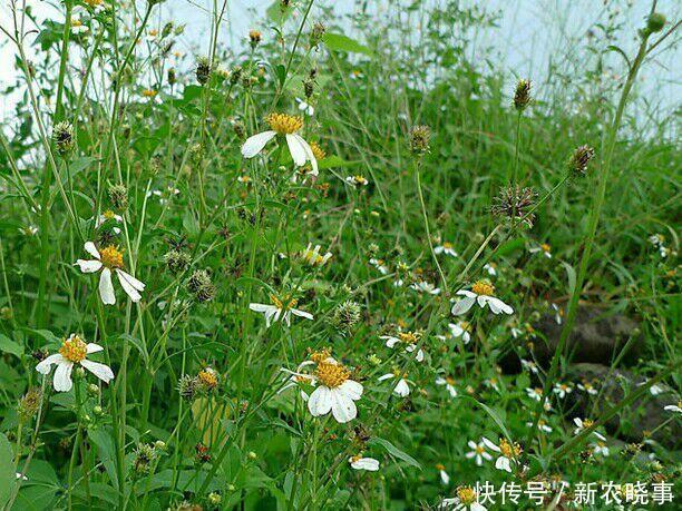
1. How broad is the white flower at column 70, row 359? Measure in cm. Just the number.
3.2
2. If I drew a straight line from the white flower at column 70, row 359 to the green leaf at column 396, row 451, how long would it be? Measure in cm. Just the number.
14.9
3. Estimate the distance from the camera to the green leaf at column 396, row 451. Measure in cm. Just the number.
50.9
